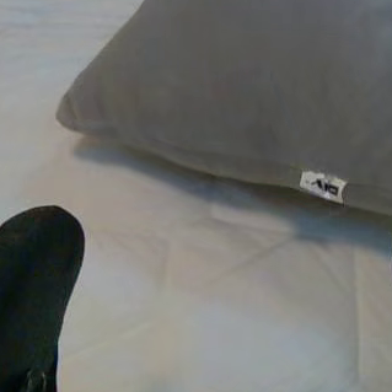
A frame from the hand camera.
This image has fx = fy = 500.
[request] what is distance of the small white seam tag @ (322, 185) to the camera
(in meters)
[reply] 0.257
[request] From where this photo was taken, how far away is the surface at (325, 69), in meters?
[reply] 0.239
[request] For this image, determine the depth of the surface at (369, 315). (in meters)
[reply] 0.281
[request] Tell me how far into the scene the surface at (288, 179) sits, measured from the camera. (in meters)
[reply] 0.266
[request] Work out how far the surface at (38, 282) is from the camera's viewpoint. (in meters)
[reply] 0.076
